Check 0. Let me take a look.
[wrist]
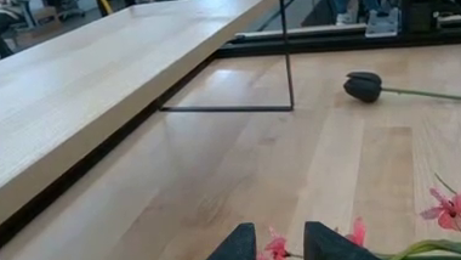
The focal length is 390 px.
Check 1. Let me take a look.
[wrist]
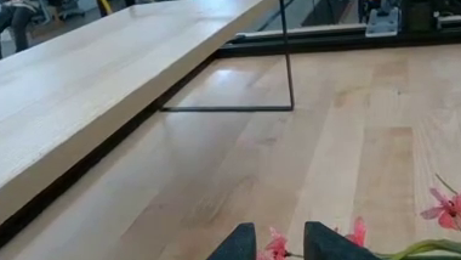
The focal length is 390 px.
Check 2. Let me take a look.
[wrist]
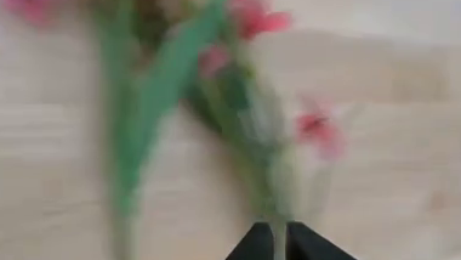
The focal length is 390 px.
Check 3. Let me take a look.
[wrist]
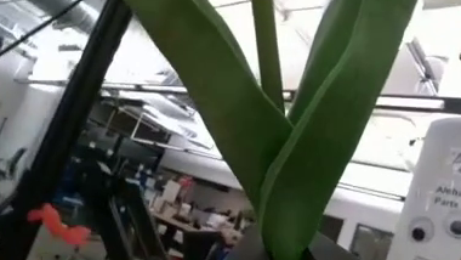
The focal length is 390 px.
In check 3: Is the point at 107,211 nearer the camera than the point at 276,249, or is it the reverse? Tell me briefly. The point at 276,249.
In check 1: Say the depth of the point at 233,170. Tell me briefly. Approximately 0.407 meters.
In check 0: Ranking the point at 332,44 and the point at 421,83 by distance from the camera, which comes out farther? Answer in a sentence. The farther one is the point at 332,44.
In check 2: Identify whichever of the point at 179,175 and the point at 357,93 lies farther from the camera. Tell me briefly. Farther: the point at 357,93
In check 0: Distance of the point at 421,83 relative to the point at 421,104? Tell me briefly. roughly 0.066 meters
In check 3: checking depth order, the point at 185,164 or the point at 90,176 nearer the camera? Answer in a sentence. The point at 90,176 is nearer.
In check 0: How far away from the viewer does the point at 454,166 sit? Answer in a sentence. The point at 454,166 sits about 0.344 meters away.
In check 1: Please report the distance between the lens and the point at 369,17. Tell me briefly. 0.734 meters from the camera.
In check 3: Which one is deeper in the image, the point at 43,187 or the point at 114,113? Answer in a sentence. I think the point at 114,113.
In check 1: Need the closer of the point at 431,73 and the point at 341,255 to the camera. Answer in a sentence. That would be the point at 341,255.
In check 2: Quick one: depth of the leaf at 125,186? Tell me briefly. 0.195 meters, roughly.
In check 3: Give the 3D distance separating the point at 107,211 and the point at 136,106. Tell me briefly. Best guess: 4.082 meters.
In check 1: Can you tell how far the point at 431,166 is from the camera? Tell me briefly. 0.350 meters, roughly.
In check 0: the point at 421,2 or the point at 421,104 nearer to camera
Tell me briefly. Closer: the point at 421,104
